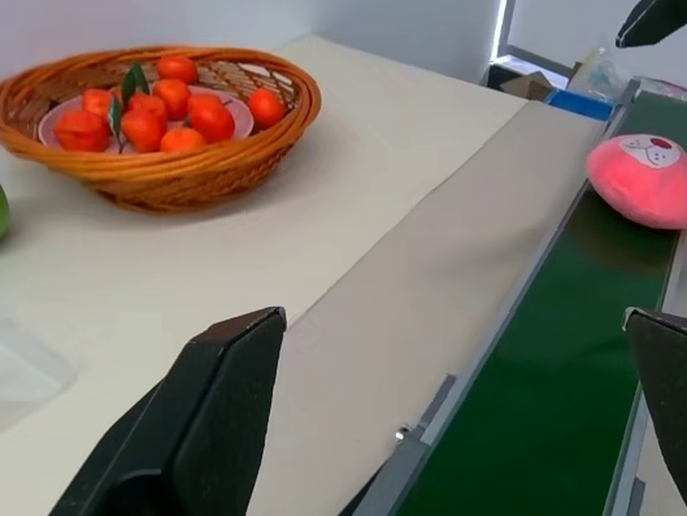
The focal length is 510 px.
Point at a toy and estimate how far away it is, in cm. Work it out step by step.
Position in the image: (652, 181)
Edges: (623, 215), (684, 150)
Span in pixels = √((684 - 623)² + (215 - 150)²) = 89 px
Real span ≈ 6.3 cm
Distance from the camera = focal length · real span / span in pixels = 510 · 6.3 / 89 = 36.1 cm
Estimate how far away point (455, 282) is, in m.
0.41
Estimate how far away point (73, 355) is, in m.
0.33
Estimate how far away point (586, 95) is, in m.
0.86
